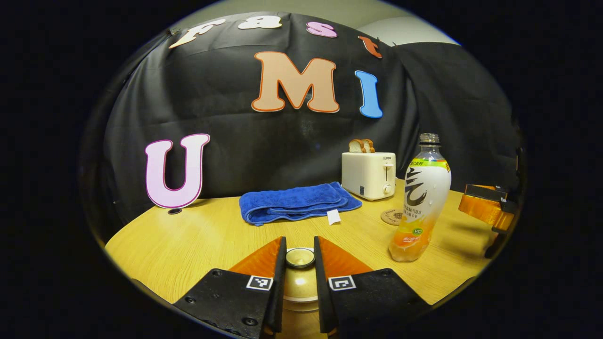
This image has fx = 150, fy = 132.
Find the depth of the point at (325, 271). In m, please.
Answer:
about 0.078 metres
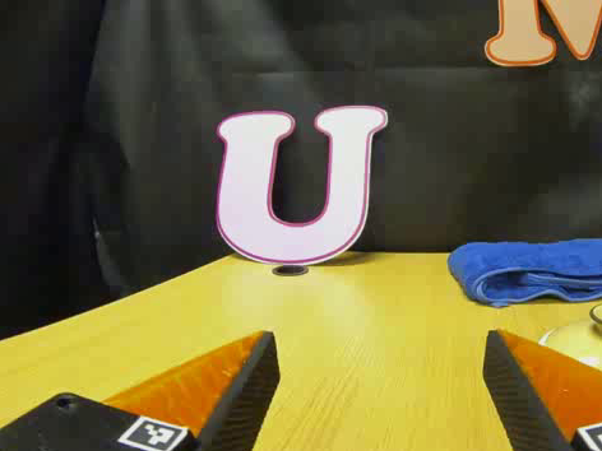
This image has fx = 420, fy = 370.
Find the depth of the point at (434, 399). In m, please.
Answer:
about 0.270 metres
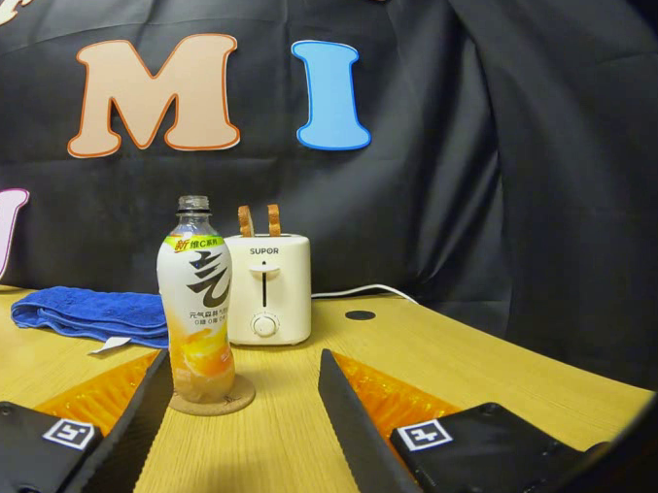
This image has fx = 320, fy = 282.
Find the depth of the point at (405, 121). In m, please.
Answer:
about 0.851 metres
